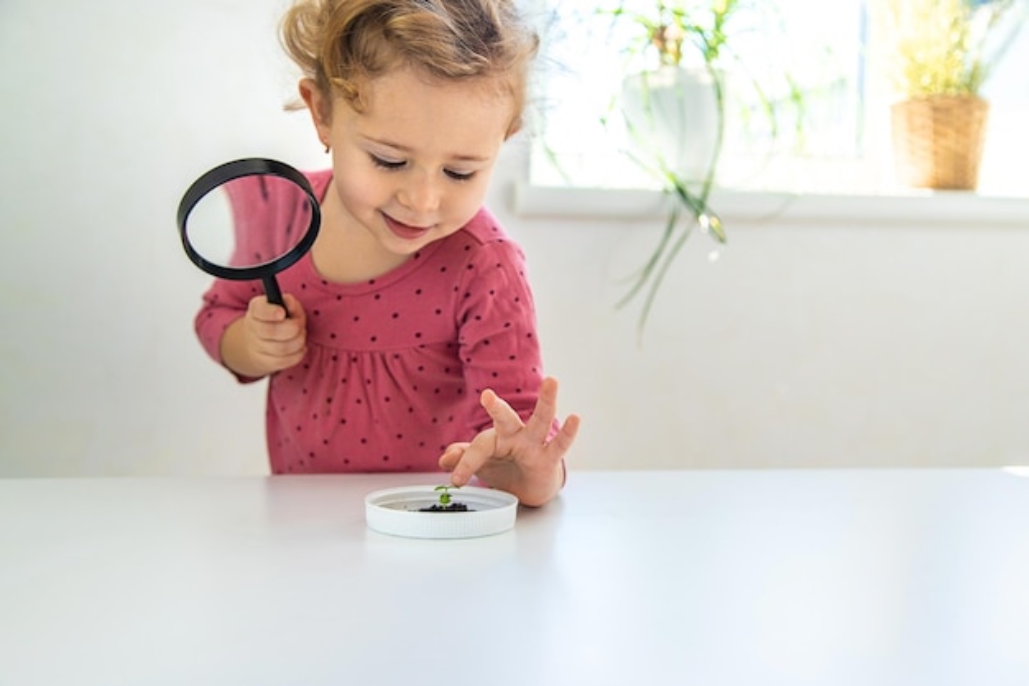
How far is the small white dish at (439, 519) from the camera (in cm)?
89.6
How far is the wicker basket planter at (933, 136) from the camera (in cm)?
193.5
